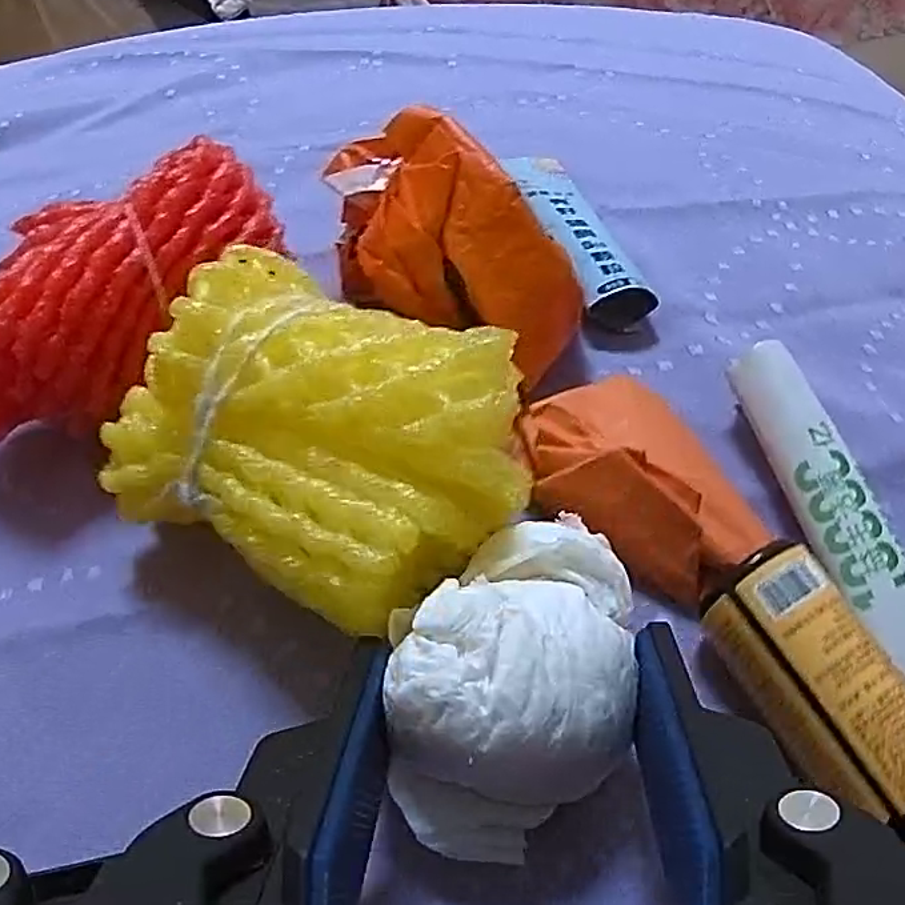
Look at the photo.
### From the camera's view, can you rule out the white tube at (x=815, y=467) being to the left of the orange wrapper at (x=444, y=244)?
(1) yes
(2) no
(1)

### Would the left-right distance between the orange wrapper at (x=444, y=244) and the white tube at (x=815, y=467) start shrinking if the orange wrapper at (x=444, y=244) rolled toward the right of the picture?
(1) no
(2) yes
(2)

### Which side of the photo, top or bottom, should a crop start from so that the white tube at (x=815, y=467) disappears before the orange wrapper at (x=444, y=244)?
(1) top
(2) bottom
(2)

